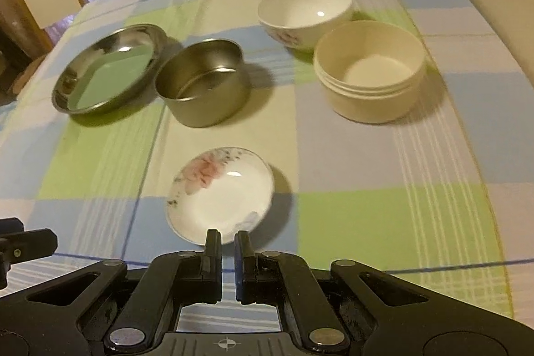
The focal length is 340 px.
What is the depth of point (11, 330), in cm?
5.1
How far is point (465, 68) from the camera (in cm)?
31.8
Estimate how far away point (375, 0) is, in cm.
44.8
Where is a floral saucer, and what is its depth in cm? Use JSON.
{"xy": [221, 195], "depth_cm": 32.9}
